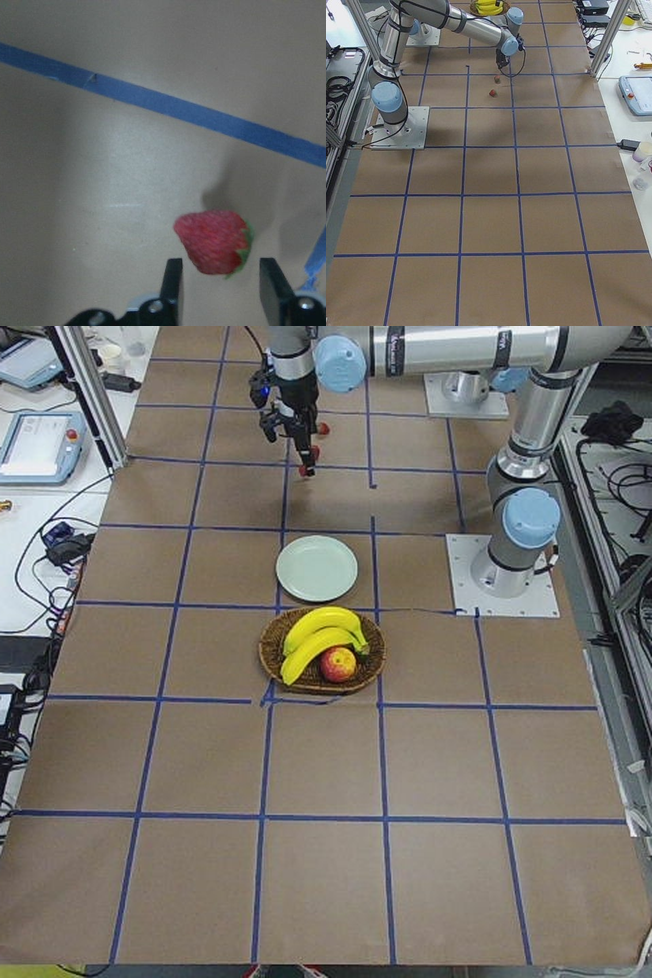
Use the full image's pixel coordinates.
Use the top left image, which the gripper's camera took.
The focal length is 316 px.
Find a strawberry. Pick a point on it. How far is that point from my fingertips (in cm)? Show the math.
Where the fingertips would meet: at (221, 277), depth ≈ 16.0 cm
Strawberry: at (214, 242), depth ≈ 14.3 cm
Ahead = object depth − fingertip depth = 14.3 − 16.0 = -1.7 cm
Right of the fingertips ≈ -0.5 cm
Down from the fingertips ≈ -2.2 cm
Total distance = √(ahead² + right² + down²) = √((-1.7)² + (-0.5)² + (-2.2)²) = 2.8 cm
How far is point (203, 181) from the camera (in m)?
0.161
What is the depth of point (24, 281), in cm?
20.4
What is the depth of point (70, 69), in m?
0.156
